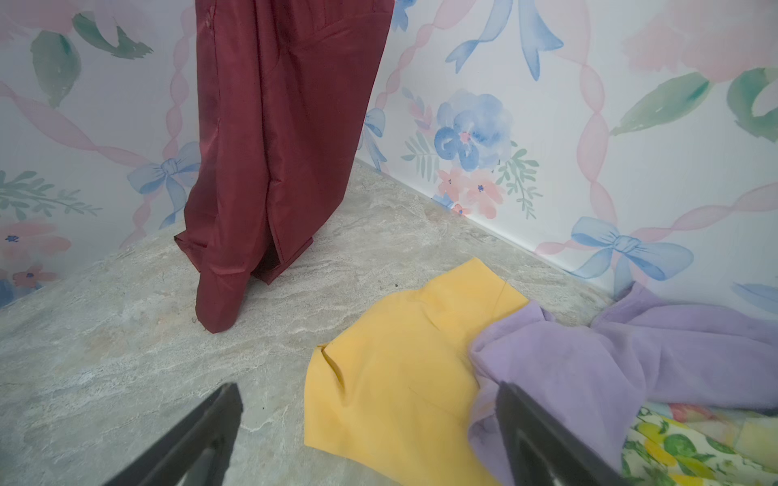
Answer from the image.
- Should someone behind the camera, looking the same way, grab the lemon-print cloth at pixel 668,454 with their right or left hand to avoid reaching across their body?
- Right.
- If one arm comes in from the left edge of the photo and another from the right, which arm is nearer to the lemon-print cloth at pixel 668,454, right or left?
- Right.
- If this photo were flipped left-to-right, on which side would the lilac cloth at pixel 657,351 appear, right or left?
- Left.
